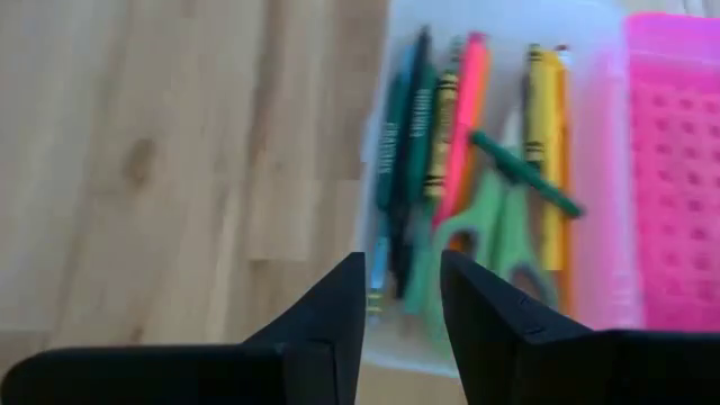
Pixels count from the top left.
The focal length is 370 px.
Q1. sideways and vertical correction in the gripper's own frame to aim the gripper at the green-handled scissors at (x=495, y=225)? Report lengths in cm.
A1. Right by 6.0 centimeters / down by 2.5 centimeters.

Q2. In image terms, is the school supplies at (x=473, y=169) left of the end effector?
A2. No.

